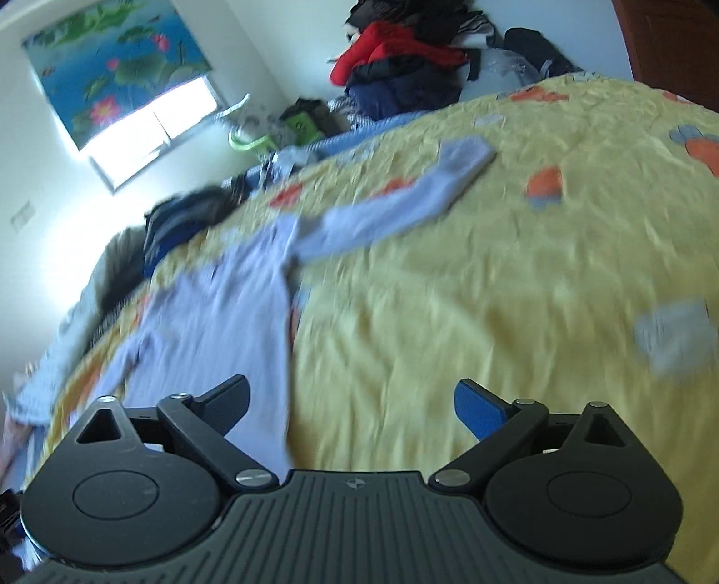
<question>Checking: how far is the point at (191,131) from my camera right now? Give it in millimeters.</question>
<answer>~2026 millimeters</answer>
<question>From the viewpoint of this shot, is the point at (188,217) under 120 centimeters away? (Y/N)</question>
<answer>Y</answer>
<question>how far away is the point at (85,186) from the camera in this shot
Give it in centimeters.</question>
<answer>~152.9 centimeters</answer>
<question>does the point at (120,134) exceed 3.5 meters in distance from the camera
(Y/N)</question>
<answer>N</answer>
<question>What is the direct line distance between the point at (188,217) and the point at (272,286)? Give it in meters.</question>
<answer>~0.516 meters</answer>
